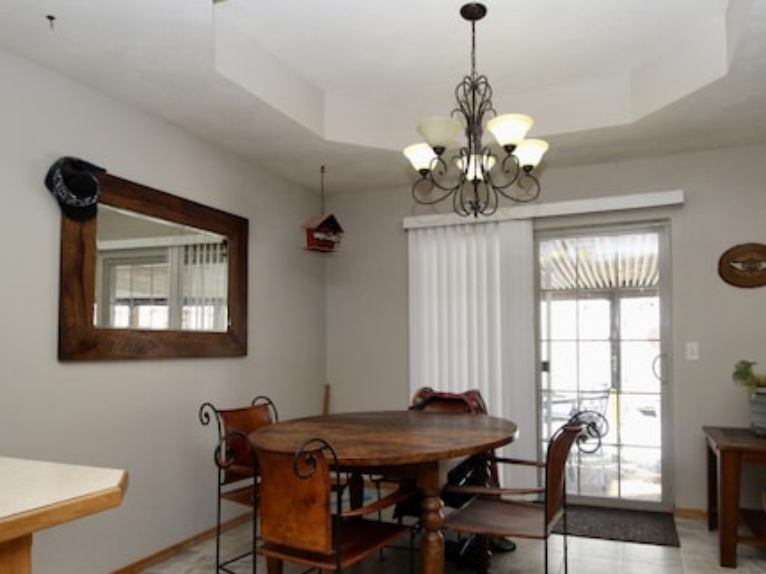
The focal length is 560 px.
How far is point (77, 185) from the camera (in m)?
2.602
